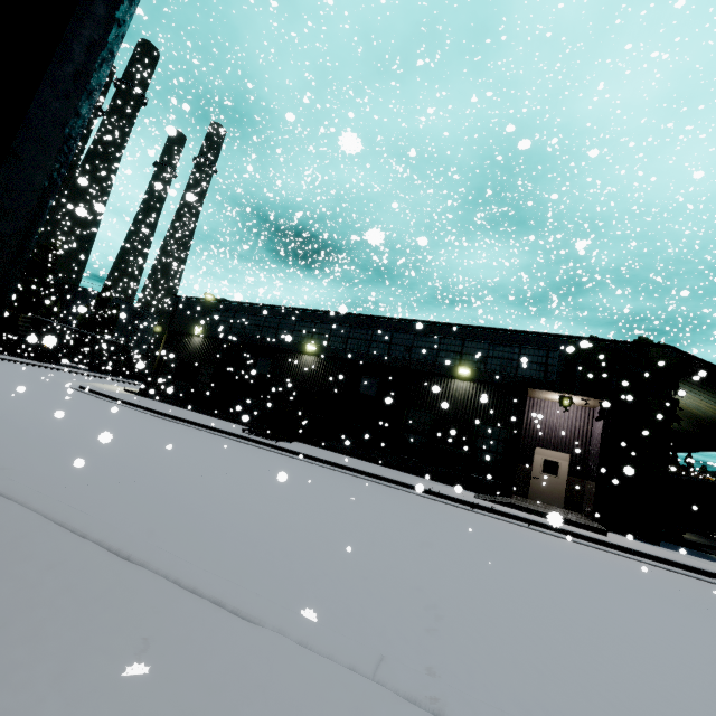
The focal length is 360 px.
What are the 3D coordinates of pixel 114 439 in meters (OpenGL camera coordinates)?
(-6.98, -2.33, -10.27)

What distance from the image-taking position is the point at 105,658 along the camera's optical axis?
2.23 meters

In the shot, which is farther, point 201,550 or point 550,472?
point 550,472

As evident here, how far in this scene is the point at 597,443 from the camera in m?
15.4

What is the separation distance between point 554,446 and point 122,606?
1867cm

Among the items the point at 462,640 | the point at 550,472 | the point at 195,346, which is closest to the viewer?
the point at 462,640

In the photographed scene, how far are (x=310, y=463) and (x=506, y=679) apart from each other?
11985 millimetres

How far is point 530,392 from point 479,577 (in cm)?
1258

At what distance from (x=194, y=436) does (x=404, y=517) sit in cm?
945

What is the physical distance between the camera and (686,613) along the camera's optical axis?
6.92 m

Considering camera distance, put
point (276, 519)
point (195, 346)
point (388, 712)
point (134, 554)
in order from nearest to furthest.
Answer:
point (388, 712) → point (134, 554) → point (276, 519) → point (195, 346)

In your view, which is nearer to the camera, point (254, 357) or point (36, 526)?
point (36, 526)

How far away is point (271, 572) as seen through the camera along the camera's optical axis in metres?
4.45

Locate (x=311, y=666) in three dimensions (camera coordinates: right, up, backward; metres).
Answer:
(-0.34, -2.24, -2.60)

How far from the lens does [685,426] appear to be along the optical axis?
69.9 ft

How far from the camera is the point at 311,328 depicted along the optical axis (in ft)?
72.8

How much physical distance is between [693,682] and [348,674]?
4.67 meters

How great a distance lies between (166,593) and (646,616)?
303 inches

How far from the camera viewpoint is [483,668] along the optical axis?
3.54 m

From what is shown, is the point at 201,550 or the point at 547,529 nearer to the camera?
the point at 201,550

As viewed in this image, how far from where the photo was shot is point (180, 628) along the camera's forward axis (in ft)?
8.68

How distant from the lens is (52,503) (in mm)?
4184

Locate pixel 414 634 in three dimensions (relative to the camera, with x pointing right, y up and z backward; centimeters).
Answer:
(61, -297, -384)
